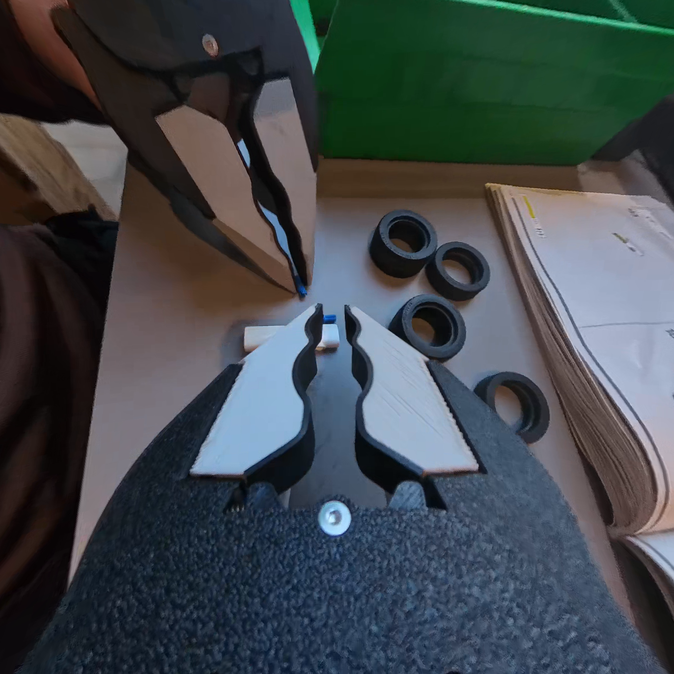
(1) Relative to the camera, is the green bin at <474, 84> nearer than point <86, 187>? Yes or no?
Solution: Yes.
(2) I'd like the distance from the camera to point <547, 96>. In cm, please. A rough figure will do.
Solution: 21 cm.
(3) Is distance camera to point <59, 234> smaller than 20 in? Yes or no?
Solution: Yes.
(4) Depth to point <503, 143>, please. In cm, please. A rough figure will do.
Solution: 25 cm.
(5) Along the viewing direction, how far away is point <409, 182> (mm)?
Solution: 241 mm.
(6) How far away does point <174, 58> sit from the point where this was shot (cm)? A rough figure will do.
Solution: 10 cm.
